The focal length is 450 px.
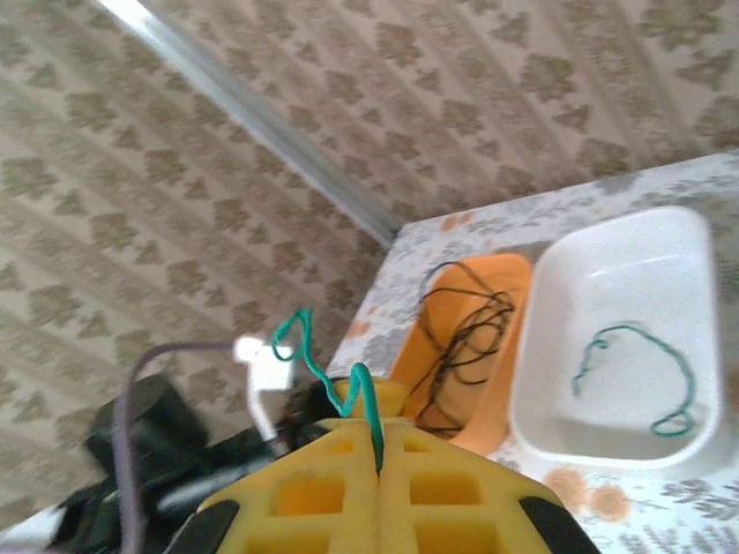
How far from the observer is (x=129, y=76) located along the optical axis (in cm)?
74.7

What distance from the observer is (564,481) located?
15.90 inches

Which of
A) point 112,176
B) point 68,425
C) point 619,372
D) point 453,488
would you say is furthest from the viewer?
point 112,176

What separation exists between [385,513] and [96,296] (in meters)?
0.780

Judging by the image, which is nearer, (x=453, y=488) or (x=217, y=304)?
(x=453, y=488)

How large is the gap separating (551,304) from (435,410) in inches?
7.72

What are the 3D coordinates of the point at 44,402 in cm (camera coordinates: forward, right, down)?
(66.2, -48.8, 18.7)

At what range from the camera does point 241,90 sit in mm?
819

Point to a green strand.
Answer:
(367,398)

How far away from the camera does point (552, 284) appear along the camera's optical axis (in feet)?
1.609

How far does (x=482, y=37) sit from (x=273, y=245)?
0.526 m

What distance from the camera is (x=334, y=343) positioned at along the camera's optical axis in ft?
3.075

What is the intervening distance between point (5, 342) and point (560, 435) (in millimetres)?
740

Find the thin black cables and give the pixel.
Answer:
[468, 335]

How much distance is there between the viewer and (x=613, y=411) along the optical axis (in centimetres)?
40.4

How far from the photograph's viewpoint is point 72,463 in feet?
2.222

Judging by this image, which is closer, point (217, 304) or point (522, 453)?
point (522, 453)

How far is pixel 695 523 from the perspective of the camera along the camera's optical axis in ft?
1.049

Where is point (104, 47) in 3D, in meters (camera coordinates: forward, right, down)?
(0.728, -0.439, -0.374)
